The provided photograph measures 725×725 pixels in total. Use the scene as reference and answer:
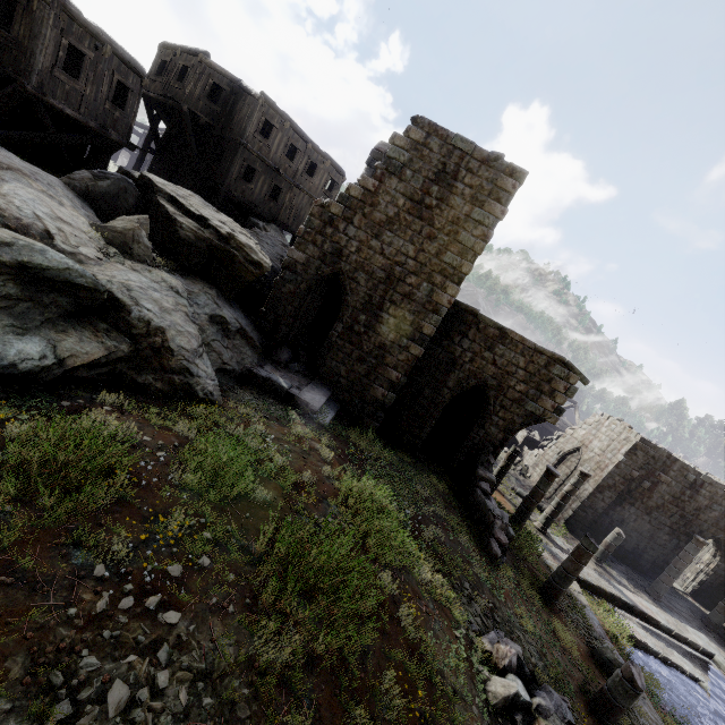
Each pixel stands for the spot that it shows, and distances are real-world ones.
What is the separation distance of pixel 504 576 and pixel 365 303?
377 inches

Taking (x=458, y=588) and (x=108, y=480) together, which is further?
(x=458, y=588)

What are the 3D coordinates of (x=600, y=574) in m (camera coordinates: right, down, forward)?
(11.14, 9.92, 16.94)

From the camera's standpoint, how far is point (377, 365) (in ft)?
44.3

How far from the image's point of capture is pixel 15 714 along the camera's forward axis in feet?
8.82

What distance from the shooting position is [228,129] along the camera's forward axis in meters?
21.4

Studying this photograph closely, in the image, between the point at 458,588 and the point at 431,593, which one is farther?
the point at 458,588

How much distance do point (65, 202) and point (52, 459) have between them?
8621 millimetres

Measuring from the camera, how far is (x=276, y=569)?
4.73 meters

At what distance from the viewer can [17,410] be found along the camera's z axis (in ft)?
16.8

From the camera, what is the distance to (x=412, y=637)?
5836 millimetres

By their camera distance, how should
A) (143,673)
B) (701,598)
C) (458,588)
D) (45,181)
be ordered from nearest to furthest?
(143,673) < (458,588) < (45,181) < (701,598)

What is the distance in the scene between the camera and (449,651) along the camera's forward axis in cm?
627

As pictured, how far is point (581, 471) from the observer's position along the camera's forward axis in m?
18.0

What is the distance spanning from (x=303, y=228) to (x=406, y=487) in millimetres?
9436

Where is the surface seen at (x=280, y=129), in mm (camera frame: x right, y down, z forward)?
(-5083, -14409, 22438)

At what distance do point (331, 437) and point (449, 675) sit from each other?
603 centimetres

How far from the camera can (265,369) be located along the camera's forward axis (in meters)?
12.3

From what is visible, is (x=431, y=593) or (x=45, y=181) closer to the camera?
(x=431, y=593)

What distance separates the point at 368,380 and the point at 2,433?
10.2 meters

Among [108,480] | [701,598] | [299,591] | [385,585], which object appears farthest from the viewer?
[701,598]

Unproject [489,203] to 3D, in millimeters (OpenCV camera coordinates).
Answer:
(4254, -5313, 12102)

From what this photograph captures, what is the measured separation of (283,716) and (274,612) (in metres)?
1.00
